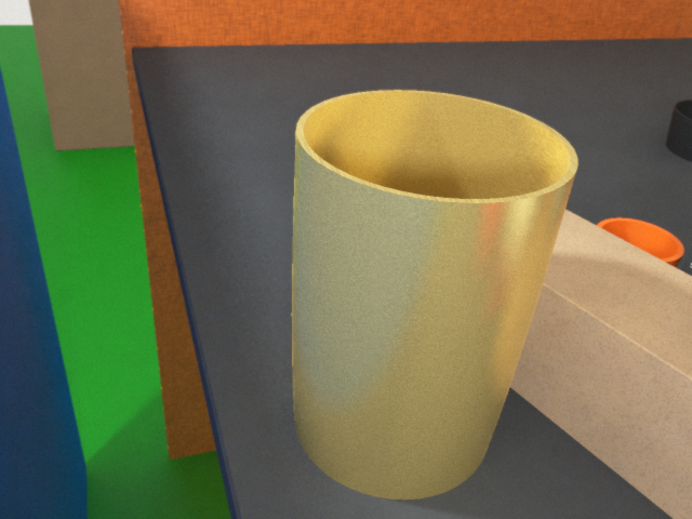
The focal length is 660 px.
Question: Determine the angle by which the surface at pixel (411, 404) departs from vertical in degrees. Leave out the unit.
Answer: 2

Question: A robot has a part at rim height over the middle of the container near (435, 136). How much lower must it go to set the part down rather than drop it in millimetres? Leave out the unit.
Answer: 171

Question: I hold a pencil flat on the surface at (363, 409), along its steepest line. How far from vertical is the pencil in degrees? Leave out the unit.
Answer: 2

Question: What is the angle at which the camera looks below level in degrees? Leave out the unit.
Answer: 33

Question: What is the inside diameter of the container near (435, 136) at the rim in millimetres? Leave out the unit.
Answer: 117

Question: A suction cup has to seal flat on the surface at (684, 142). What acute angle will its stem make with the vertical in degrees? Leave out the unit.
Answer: 83

